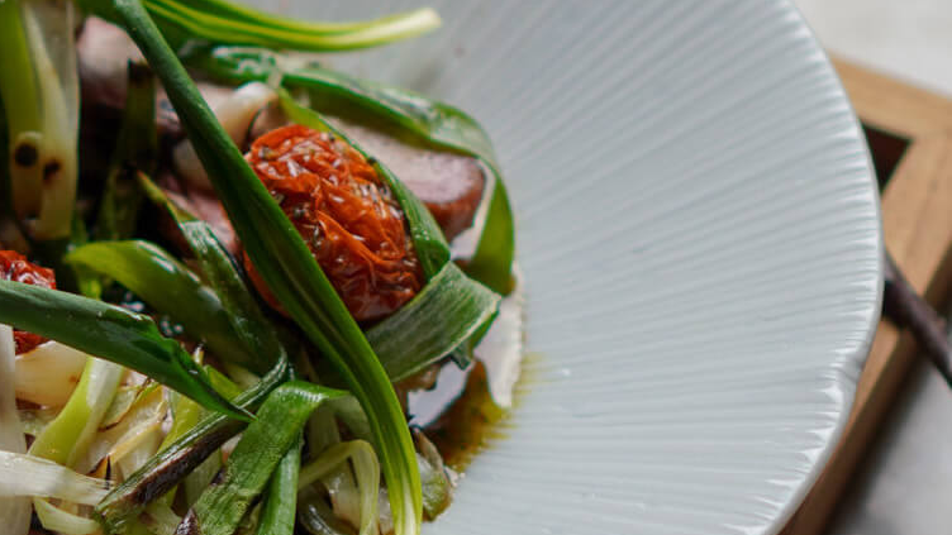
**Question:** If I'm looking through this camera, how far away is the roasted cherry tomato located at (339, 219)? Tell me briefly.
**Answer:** I'd say 44.2 centimeters.

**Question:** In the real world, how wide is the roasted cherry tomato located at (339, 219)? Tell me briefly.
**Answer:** 3.0 centimeters, roughly.

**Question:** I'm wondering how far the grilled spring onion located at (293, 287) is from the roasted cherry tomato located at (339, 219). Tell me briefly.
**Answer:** That's roughly 1.7 centimeters.

